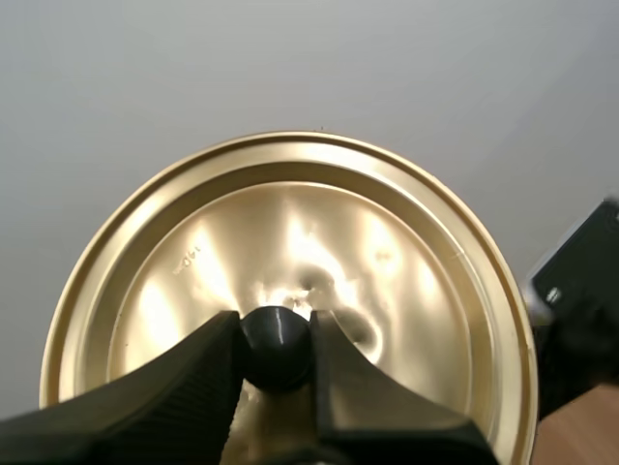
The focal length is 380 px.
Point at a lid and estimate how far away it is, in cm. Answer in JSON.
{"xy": [304, 222], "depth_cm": 15.4}
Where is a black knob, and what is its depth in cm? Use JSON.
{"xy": [278, 349], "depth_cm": 11.4}
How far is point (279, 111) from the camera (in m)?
0.426
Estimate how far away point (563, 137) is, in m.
0.507
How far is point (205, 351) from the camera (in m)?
0.091
